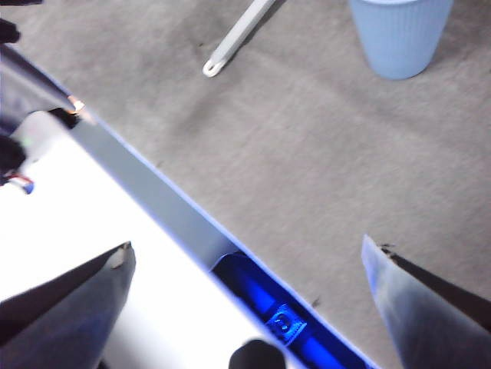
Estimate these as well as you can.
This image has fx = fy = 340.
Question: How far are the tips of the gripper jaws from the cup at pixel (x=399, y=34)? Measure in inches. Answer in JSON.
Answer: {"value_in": 8.3}

